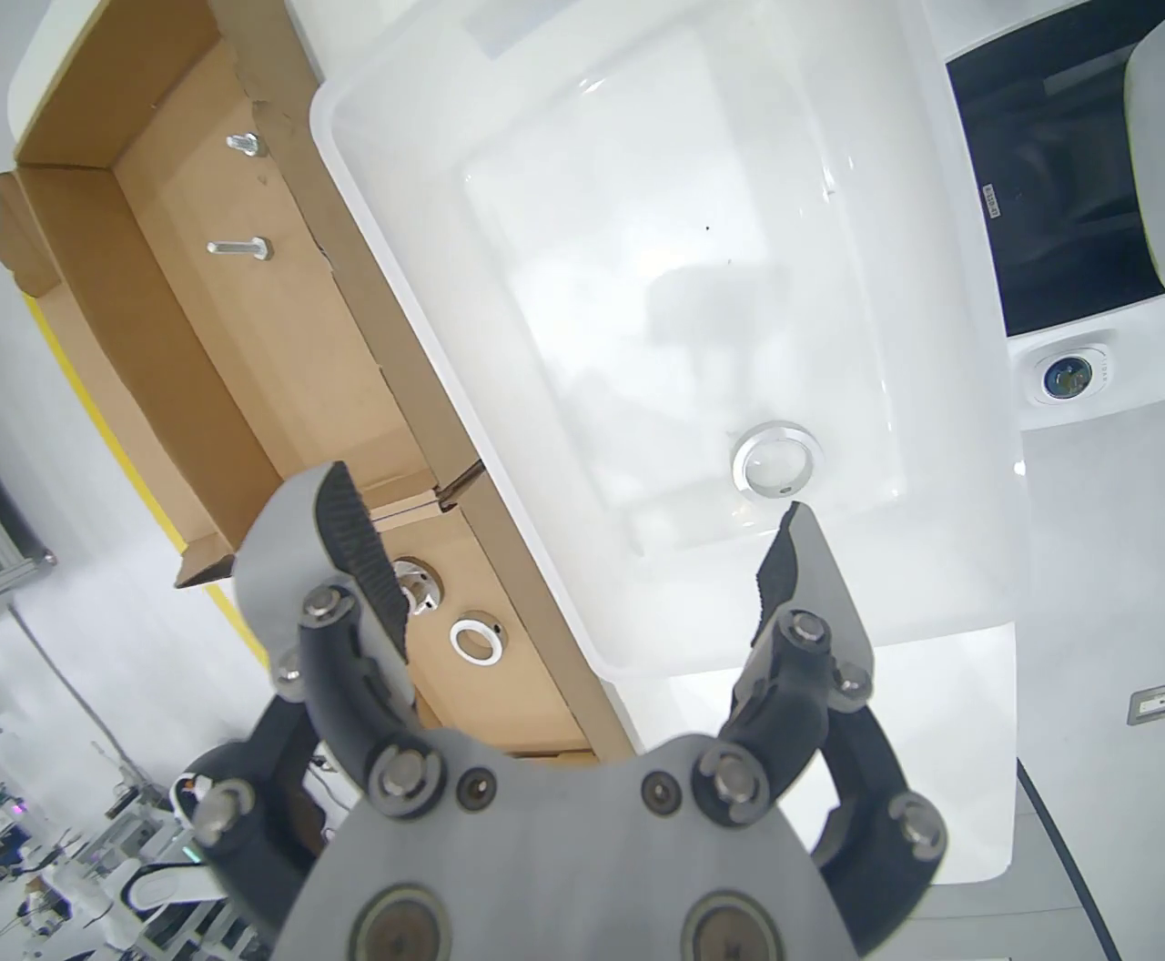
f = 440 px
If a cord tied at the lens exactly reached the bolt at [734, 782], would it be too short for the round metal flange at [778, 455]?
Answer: Yes
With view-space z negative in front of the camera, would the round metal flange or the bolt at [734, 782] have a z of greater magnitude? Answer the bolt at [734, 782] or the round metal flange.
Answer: The round metal flange
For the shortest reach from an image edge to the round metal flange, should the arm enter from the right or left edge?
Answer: Right
